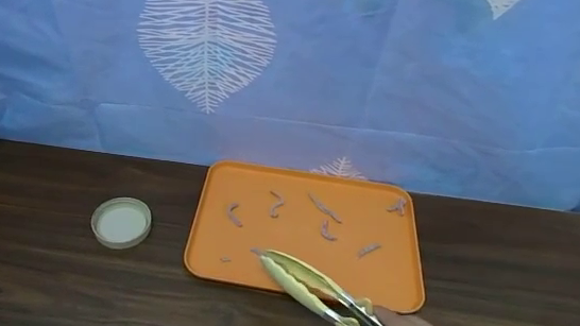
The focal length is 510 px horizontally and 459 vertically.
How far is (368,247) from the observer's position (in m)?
0.720

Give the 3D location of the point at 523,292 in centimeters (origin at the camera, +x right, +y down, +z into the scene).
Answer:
(28.3, 17.3, 69.9)

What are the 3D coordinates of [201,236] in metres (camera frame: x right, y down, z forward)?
(-0.121, 0.110, 0.691)

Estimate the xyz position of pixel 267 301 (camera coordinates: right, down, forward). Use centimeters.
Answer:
(-3.0, 18.7, 65.3)

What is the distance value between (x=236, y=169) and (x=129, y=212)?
6.90 inches

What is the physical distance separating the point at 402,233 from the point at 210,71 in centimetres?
36.1

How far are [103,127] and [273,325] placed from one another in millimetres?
383

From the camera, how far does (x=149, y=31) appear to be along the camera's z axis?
0.567m

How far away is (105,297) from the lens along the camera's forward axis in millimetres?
613

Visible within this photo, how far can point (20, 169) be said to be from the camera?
2.376 feet

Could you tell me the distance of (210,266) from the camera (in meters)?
0.665

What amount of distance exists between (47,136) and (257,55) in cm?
37.9

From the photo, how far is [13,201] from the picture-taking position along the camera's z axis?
2.225 ft

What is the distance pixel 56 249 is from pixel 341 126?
1.376ft

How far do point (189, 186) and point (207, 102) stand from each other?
15.3cm

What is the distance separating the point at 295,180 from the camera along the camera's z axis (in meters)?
0.778

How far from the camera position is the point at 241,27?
1.884 ft

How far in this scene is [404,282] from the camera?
27.12 inches
